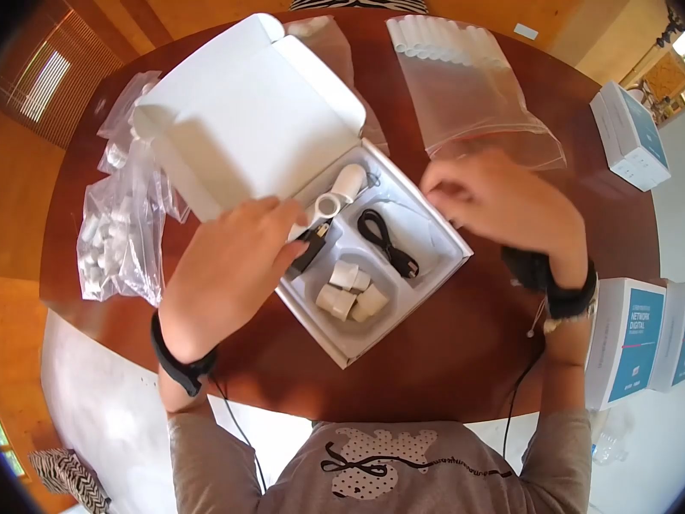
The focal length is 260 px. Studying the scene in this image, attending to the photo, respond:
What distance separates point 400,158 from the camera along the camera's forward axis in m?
0.310

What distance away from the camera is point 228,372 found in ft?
0.978

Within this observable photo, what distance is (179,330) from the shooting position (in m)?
0.128

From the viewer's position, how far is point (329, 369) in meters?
0.306

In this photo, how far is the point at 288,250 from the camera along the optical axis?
7.86 inches

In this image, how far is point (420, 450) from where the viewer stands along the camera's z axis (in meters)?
0.205

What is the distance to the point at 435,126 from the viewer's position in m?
0.268

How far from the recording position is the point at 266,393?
11.85 inches

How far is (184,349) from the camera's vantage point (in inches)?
5.12
